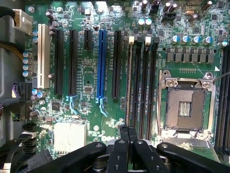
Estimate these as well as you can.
the empty processor socket at (185, 108) depth from viewpoint: 19 cm
camera range to the motherboard at (89, 108): 20 cm
the surface at (206, 22) depth estimate: 18 cm
lens-to-surface at (163, 32) distance: 19 cm
line length the motherboard at (89, 108) to the surface at (171, 57): 13 cm
the surface at (224, 123) depth (from camera): 19 cm
